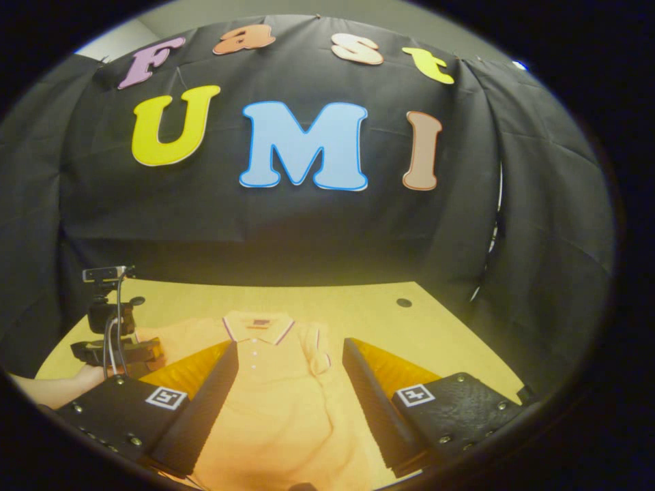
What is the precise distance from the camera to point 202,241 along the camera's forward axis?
0.557 m

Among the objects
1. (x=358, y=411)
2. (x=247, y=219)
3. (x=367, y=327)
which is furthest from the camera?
(x=247, y=219)

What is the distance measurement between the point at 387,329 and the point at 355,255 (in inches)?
11.24

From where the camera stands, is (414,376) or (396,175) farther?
(396,175)

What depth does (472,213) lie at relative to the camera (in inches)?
26.60

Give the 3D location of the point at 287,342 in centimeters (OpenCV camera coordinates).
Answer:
(-8.0, 24.0, 42.4)

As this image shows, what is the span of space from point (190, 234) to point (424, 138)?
0.802 m

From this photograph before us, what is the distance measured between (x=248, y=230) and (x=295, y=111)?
0.413 meters

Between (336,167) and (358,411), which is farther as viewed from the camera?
(336,167)

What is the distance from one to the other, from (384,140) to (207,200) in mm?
548

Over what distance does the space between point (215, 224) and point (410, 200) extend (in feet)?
1.978

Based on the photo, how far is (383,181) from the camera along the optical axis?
1.998 feet

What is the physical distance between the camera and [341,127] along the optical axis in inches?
20.69

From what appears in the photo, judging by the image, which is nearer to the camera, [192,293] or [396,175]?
[192,293]

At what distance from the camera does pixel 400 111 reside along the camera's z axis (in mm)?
529

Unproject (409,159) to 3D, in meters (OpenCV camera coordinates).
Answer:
(0.266, -0.300, 0.594)

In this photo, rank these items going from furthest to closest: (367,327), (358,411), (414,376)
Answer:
(367,327) → (358,411) → (414,376)

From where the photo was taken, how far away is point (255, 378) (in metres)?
0.309

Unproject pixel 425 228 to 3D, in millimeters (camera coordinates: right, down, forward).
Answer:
(349, -70, 713)

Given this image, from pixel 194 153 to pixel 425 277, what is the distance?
2.979 ft

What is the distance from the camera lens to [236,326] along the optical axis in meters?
0.437

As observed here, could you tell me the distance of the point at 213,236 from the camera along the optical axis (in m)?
0.561

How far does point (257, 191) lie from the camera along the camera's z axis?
0.549 metres
